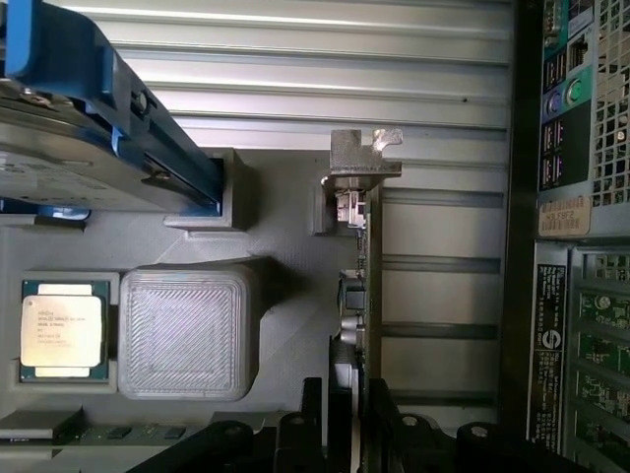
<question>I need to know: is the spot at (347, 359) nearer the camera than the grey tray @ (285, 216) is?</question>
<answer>Yes</answer>
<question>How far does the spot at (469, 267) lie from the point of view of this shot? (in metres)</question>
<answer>Around 0.230 metres</answer>
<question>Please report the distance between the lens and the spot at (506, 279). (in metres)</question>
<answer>Around 0.211 metres</answer>
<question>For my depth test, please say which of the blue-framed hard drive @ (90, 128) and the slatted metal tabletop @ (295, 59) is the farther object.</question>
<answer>The slatted metal tabletop</answer>
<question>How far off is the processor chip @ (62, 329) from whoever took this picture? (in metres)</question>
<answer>Around 0.204 metres</answer>
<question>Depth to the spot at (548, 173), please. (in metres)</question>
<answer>Around 0.204 metres</answer>
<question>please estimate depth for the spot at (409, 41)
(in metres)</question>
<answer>Around 0.232 metres</answer>
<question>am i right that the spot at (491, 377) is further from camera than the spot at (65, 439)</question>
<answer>Yes</answer>
